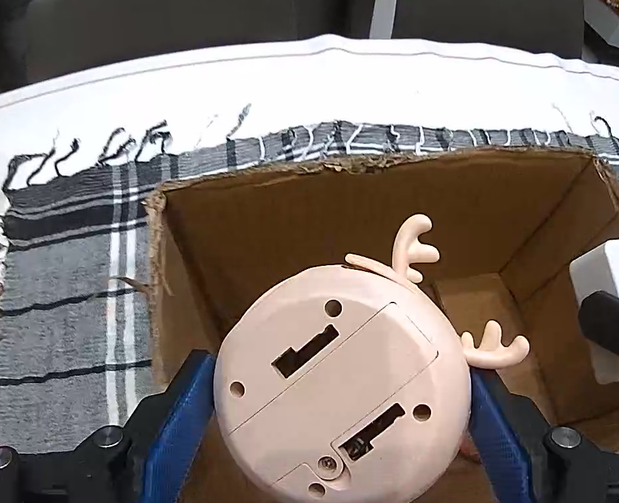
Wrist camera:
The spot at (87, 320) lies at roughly 279 millimeters from the camera.
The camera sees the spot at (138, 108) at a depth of 398 millimeters.
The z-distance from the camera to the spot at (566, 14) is 514 millimeters.
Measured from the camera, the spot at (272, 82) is 423 millimeters away.
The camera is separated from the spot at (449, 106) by 417 millimeters.
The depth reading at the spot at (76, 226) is 320 millimeters.
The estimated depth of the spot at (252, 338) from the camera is 102 millimeters.
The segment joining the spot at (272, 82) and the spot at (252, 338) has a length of 383 millimeters.
